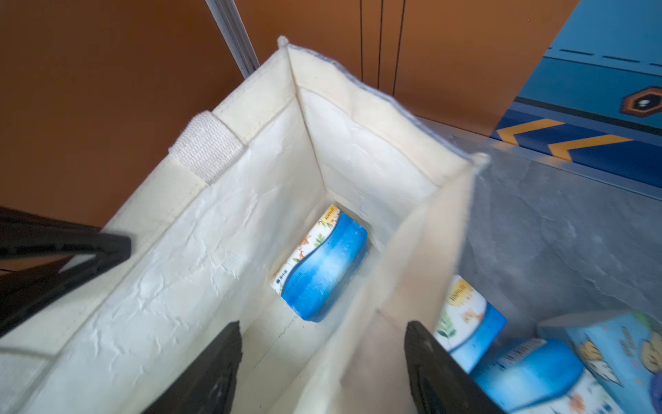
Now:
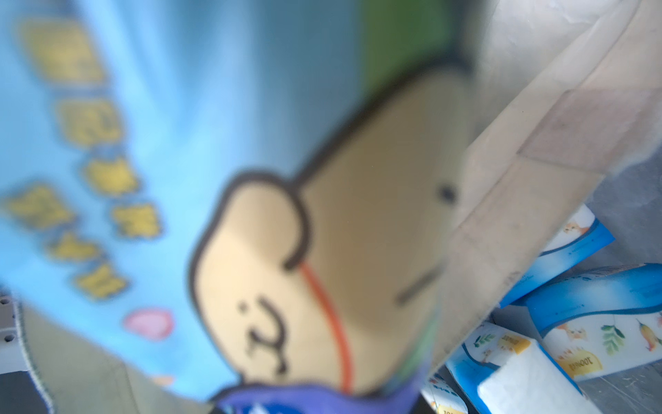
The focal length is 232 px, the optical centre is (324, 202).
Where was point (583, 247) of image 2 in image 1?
[483, 336]
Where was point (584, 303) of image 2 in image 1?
[500, 401]
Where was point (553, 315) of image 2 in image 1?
out of view
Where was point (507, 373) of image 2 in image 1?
out of view
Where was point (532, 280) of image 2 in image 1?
hidden
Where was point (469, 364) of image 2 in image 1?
out of view
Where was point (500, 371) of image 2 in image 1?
out of view
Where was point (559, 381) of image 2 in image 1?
out of view
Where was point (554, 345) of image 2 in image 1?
out of view
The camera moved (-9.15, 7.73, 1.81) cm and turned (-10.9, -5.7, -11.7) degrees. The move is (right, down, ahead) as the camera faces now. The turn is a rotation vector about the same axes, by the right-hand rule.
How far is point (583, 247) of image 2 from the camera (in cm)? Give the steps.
Match in image 1: (483, 336)
Lens distortion: small, but non-square pixels can throw off triangulation
Depth by eye ≈ 23.3 cm
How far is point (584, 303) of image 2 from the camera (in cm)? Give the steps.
Match in image 1: (500, 401)
Lens distortion: small, but non-square pixels can throw off triangulation
Depth by eye ≈ 22.0 cm
